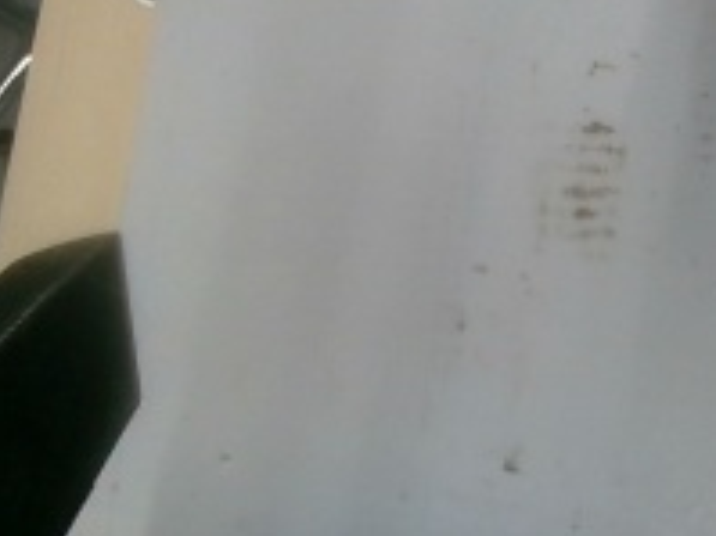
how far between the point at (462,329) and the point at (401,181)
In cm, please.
8.6 cm

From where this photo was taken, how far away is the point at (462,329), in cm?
41.1 cm

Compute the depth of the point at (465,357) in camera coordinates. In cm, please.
41.0 cm

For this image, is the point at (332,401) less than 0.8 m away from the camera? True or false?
true

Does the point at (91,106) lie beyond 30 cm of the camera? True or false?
true

